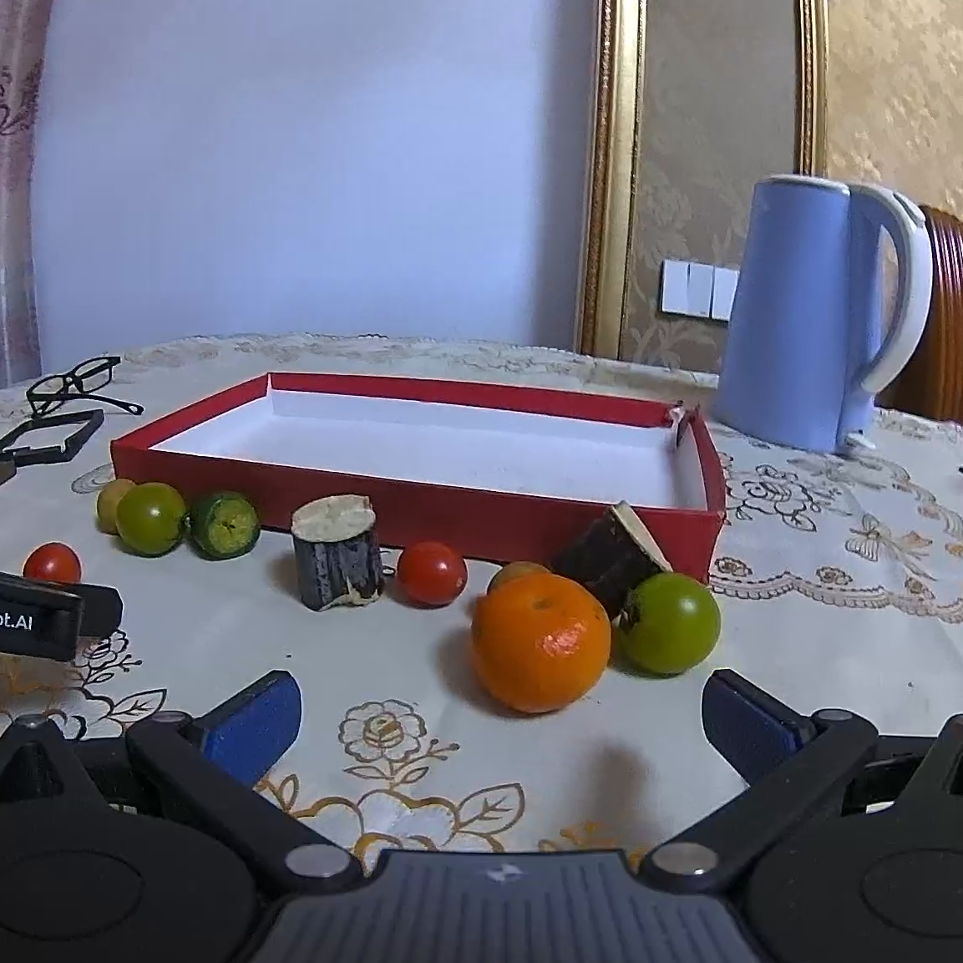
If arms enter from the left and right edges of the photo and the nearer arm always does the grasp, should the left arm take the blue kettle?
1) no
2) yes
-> 1
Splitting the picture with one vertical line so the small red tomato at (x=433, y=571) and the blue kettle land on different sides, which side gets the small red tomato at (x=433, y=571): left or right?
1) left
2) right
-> 1
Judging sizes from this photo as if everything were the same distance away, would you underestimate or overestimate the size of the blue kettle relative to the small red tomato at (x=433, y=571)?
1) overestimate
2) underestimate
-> 2
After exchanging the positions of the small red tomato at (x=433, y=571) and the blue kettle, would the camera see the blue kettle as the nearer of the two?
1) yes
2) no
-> 1
